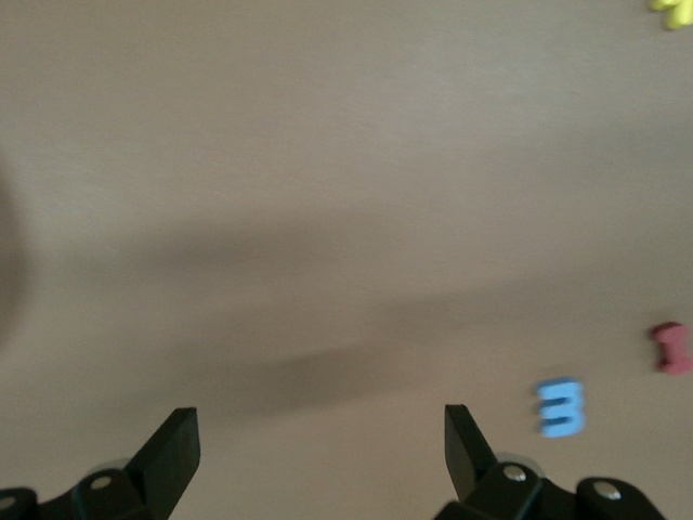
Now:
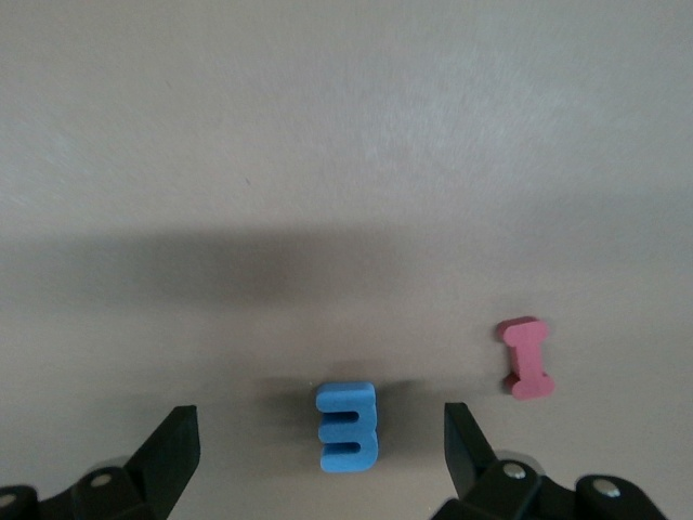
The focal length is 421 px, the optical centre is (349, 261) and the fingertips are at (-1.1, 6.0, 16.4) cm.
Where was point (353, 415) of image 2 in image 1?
[563, 400]
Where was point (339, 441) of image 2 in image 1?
[558, 417]
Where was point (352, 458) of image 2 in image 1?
[566, 427]
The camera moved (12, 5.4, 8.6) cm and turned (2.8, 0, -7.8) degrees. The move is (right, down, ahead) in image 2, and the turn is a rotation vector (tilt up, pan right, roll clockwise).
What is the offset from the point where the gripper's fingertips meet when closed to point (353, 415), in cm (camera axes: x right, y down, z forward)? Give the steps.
Same point in image 1: (563, 400)
Lens distortion: small
Corrected for the turn = (563, 400) rotated by (-2.8, 0, 7.8) degrees = (544, 452)
Parallax in x = 544 − 353 = 191 px
Pixels from centre = 544 − 349 = 195 px
Depth = (focal length × move right − pixels from centre × move ahead) ÷ parallax = (421 × 12 − 195 × 8.6) ÷ 191 = (5052 − 1677) ÷ 191 = 3375 ÷ 191 = 17.7 cm
Right of the camera = (x − centre x) × depth ÷ focal length = (353 − 349) × 17.7 ÷ 421 = 0.2 cm
Down from the camera = (y − centre y) × depth ÷ focal length = (415 − 261) × 17.7 ÷ 421 = 6.5 cm
From the fingertips = (right, down, depth) − fingertips = (0.2, 6.5, 17.7) − (-1.1, 6.0, 16.4) = (1.3, 0.5, 1.3) cm
Between the fingers? maybe
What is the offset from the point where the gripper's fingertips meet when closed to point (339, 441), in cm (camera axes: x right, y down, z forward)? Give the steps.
Same point in image 1: (558, 417)
Lens distortion: small
Corrected for the turn = (558, 417) rotated by (-2.8, 0, 7.8) degrees = (537, 469)
Parallax in x = 537 − 339 = 198 px
Pixels from centre = 537 − 349 = 188 px
Depth = (focal length × move right − pixels from centre × move ahead) ÷ parallax = (421 × 12 − 188 × 8.6) ÷ 198 = (5052 − 1616.8) ÷ 198 = 3435.2 ÷ 198 = 17.3 cm
Right of the camera = (x − centre x) × depth ÷ focal length = (339 − 349) × 17.3 ÷ 421 = -0.4 cm
Down from the camera = (y − centre y) × depth ÷ focal length = (441 − 261) × 17.3 ÷ 421 = 7.4 cm
From the fingertips = (right, down, depth) − fingertips = (-0.4, 7.4, 17.3) − (-1.1, 6.0, 16.4) = (0.7, 1.4, 0.9) cm
Between the fingers? maybe
